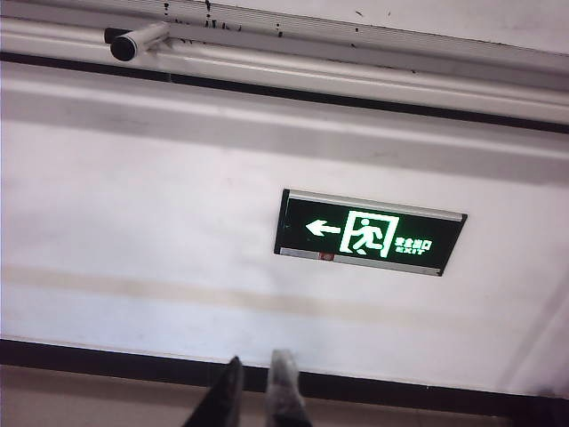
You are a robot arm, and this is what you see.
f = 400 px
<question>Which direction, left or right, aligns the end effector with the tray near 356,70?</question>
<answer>Easy: right.</answer>
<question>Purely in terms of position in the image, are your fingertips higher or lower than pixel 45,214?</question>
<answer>In the image, the fingertips appear lower than pixel 45,214.</answer>
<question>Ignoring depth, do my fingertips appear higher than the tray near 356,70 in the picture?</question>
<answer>No.</answer>
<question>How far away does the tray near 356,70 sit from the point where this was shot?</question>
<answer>Somewhere near 367mm.</answer>
